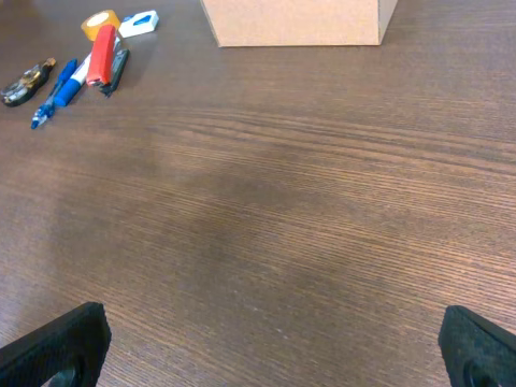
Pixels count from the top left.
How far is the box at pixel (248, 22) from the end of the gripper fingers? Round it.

36 cm.

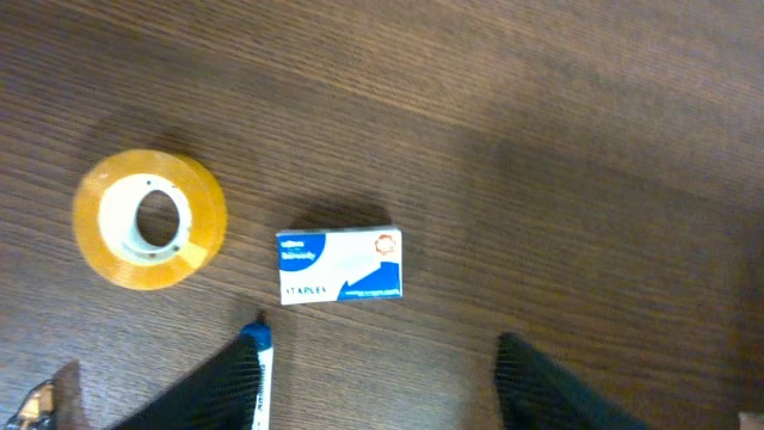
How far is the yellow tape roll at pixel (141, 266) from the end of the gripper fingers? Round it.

11 cm.

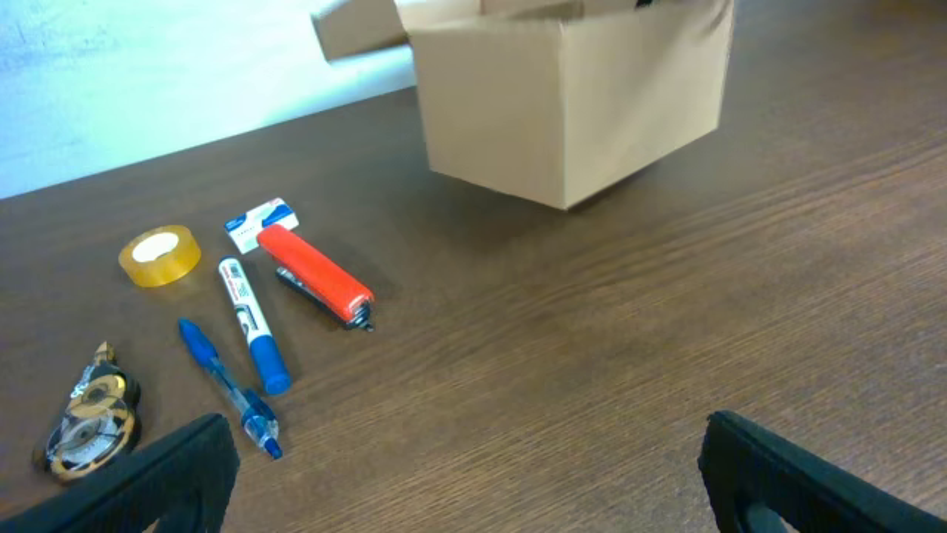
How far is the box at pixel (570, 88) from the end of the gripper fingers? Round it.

20 cm.

